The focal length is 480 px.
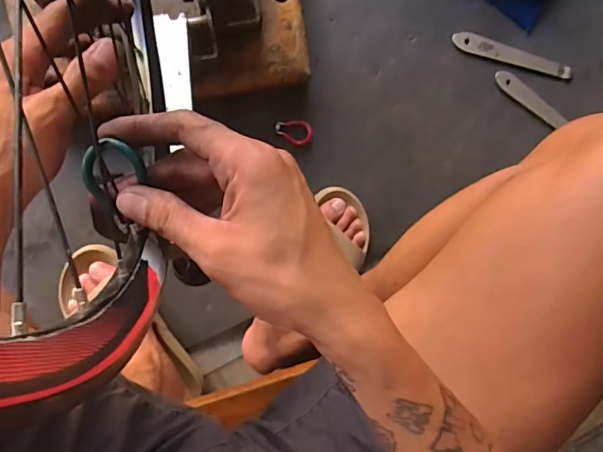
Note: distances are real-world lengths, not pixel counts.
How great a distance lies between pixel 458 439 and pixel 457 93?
0.60 metres

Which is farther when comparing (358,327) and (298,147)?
(298,147)

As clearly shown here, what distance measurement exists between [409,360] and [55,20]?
30.8cm

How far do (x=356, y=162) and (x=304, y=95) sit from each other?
0.418 feet

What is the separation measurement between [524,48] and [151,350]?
2.286 feet

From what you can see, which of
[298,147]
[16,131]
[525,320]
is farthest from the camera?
[298,147]

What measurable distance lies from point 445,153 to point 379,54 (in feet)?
0.60

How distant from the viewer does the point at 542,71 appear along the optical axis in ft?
2.47

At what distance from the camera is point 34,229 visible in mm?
685

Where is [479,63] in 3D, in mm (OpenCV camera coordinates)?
(277, -252, 750)

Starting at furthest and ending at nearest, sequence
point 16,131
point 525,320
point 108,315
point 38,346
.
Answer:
point 525,320 → point 16,131 → point 108,315 → point 38,346

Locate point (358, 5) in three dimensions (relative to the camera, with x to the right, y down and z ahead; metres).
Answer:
(0.085, -0.329, 0.722)

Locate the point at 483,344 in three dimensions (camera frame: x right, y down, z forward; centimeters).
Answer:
(13.2, 8.6, 35.2)

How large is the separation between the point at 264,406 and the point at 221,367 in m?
0.24

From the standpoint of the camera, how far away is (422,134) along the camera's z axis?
0.75 meters

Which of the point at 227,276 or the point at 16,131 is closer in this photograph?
the point at 227,276

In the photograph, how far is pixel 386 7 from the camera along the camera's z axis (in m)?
0.72

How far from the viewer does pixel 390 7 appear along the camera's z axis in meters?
0.72

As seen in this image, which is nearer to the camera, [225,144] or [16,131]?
[225,144]

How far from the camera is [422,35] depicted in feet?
2.40

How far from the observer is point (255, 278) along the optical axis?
0.780 ft

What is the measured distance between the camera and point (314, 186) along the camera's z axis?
2.393 feet

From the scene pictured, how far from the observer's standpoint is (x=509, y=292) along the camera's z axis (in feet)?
1.14
